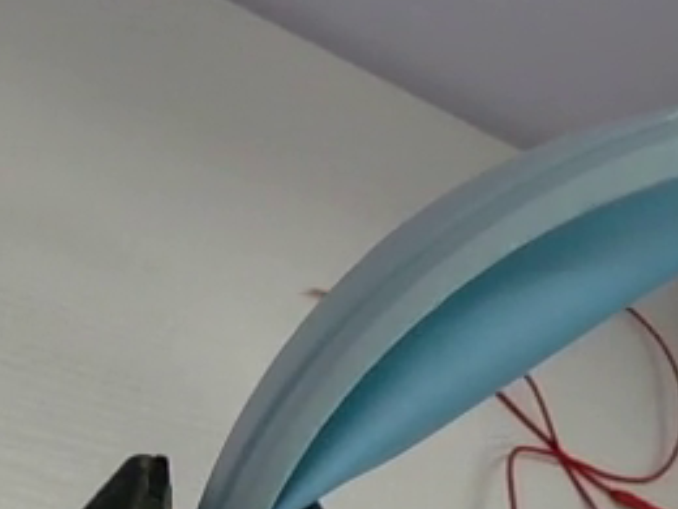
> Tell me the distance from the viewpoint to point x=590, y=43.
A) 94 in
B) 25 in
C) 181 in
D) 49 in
B
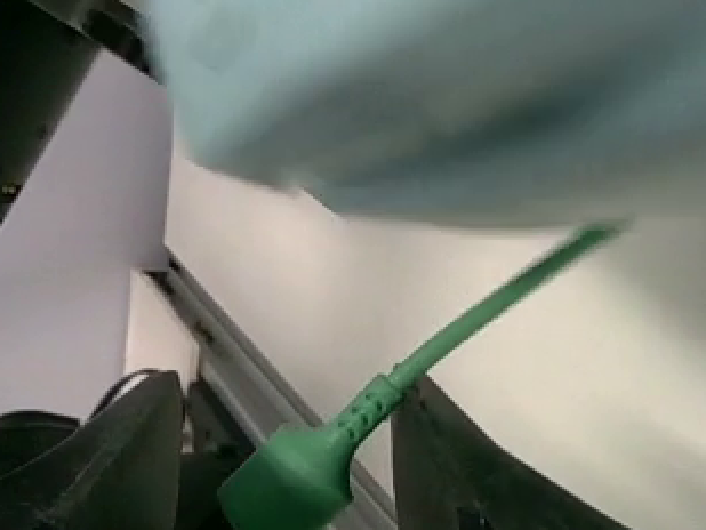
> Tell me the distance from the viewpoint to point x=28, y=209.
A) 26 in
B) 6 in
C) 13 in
A
